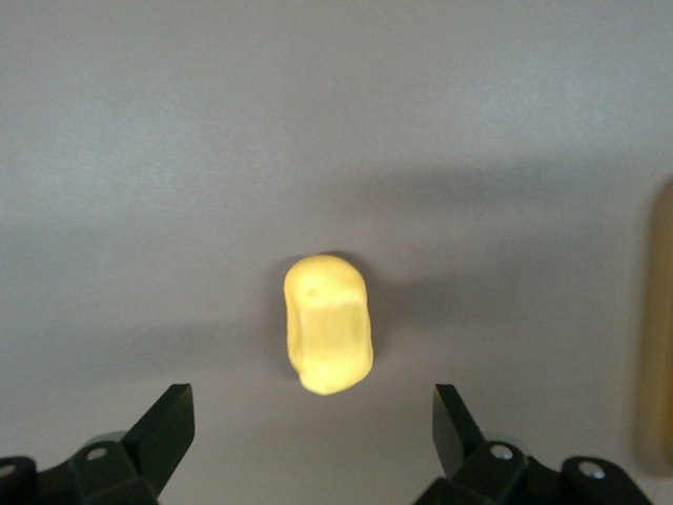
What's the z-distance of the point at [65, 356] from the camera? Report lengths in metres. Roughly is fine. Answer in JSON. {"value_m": 0.29}
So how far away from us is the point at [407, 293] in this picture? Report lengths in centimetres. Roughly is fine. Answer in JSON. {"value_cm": 29}
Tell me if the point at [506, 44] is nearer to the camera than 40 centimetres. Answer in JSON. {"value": true}
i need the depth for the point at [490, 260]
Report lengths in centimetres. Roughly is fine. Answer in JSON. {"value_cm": 29}
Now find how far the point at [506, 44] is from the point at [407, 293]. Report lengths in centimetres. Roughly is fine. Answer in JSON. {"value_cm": 18}
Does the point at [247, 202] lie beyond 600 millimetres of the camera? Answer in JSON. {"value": false}
